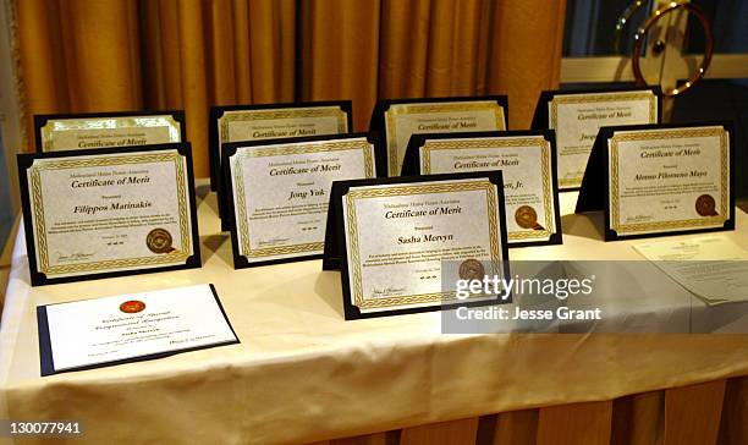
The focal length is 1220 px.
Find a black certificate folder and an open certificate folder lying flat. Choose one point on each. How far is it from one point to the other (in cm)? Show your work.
Black certificate folder: at (416, 240), depth ≈ 201.7 cm
Open certificate folder lying flat: at (130, 329), depth ≈ 191.8 cm
Difference in the image plane ≈ 47.4 cm
Depth difference = 201.7 − 191.8 = 9.9 cm
Total distance = √(difference in the image plane² + depth difference²) = √(47.4² + 9.9²) = 48.4 cm
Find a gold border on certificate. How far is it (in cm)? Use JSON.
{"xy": [109, 163], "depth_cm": 206.2}
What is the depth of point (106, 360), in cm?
184.7
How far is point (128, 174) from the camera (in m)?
2.070
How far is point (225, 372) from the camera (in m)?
1.861
